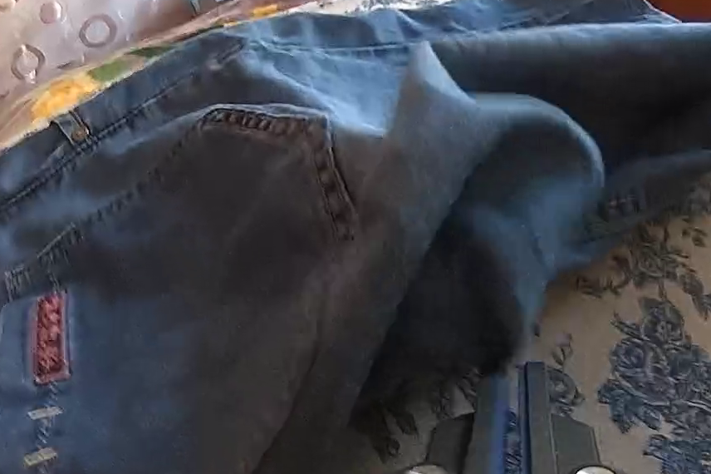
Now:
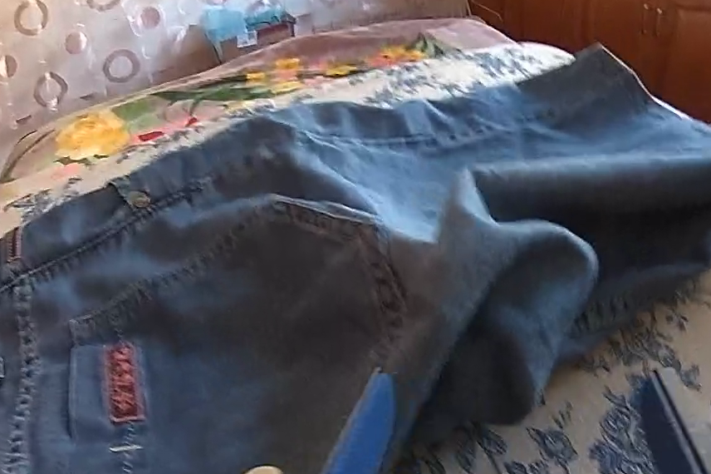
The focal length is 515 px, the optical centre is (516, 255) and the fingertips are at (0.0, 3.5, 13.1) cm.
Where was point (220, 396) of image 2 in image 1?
[152, 344]
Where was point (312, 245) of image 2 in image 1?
[253, 154]
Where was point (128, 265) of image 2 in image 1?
[67, 206]
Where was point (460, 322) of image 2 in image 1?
[422, 227]
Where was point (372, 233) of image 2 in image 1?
[320, 130]
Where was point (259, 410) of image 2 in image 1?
[192, 359]
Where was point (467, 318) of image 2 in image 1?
[432, 222]
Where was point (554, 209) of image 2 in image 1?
[542, 89]
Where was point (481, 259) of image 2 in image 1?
[450, 144]
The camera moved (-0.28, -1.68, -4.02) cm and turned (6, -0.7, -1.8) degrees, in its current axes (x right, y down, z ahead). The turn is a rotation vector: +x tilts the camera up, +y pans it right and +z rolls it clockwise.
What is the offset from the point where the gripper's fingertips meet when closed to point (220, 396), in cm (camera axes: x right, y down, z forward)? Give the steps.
Same point in image 1: (152, 344)
Lens distortion: too large to triangulate
Depth by eye ~ 17.5 cm
Right of the camera ~ -11.8 cm
Down from the camera ~ 5.6 cm
From the fingertips = (right, down, depth) - fingertips = (-11.8, 5.6, 17.5) - (0.0, 3.5, 13.1) = (-11.8, 2.1, 4.4) cm
Would closing now pinch that exact spot? no
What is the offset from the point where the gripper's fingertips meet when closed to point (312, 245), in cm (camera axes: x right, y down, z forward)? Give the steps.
Same point in image 1: (253, 154)
Lens distortion: too large to triangulate
Depth by eye ~ 20.8 cm
Right of the camera ~ -8.7 cm
Down from the camera ~ -0.4 cm
From the fingertips = (right, down, depth) - fingertips = (-8.7, -0.4, 20.8) - (0.0, 3.5, 13.1) = (-8.7, -3.9, 7.7) cm
Would closing now pinch that exact spot? no
